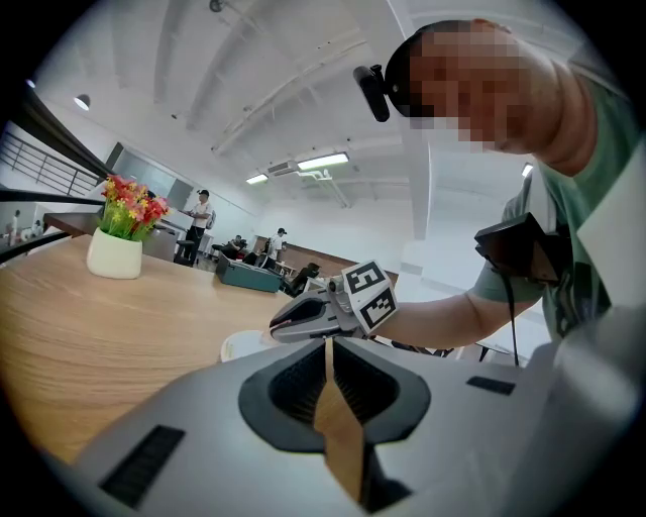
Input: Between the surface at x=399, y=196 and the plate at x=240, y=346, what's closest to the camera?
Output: the plate at x=240, y=346
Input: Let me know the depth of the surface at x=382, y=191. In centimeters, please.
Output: 319.2 centimeters
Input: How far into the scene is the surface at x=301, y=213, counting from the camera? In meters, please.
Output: 4.621 meters
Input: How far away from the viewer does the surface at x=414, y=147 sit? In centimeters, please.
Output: 99.1 centimeters
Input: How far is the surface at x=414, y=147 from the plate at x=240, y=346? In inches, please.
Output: 62.9 inches
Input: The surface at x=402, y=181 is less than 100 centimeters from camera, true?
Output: no
